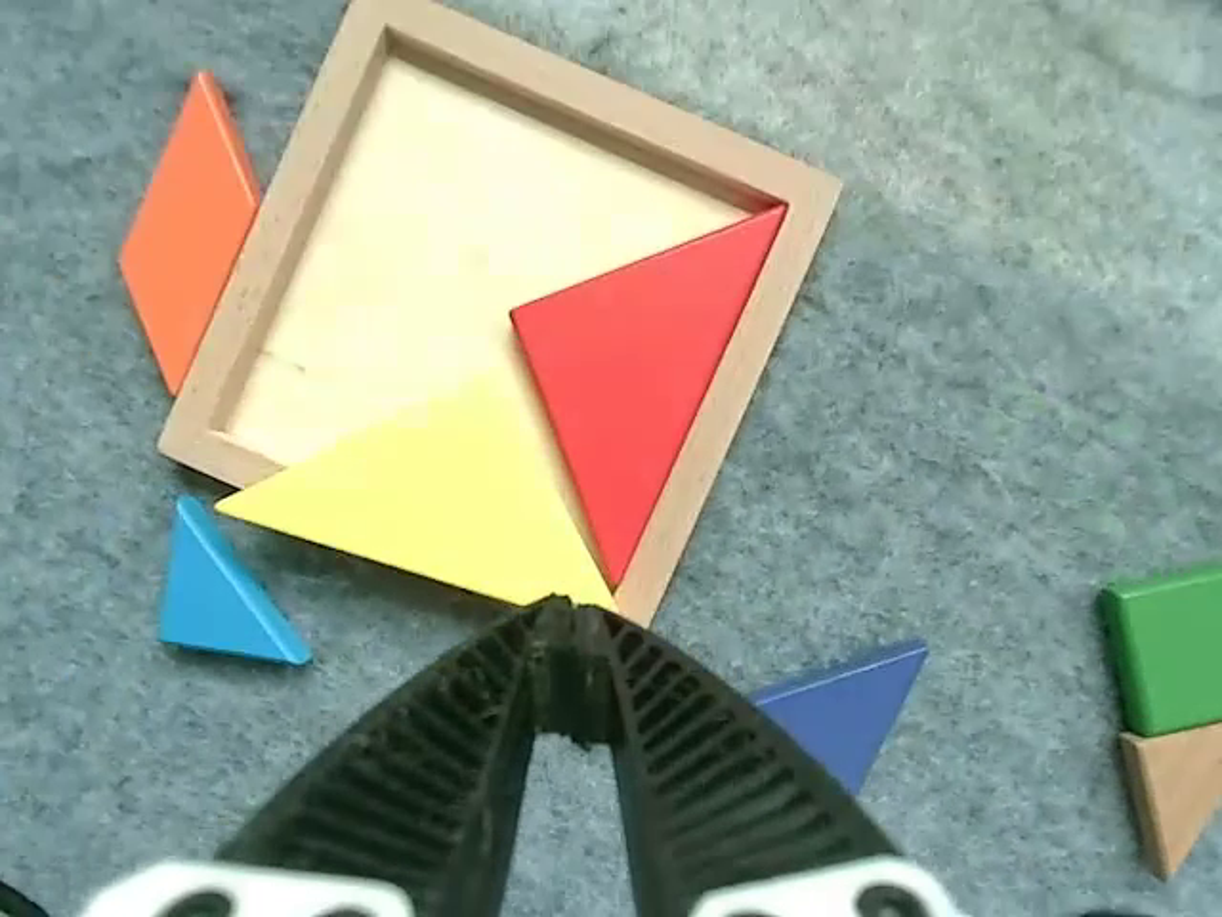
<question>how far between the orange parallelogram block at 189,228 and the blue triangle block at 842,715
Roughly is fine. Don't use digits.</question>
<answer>One hundred eighty-four millimetres</answer>
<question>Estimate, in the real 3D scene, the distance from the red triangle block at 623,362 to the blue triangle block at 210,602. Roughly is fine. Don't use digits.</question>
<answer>One hundred eight millimetres</answer>
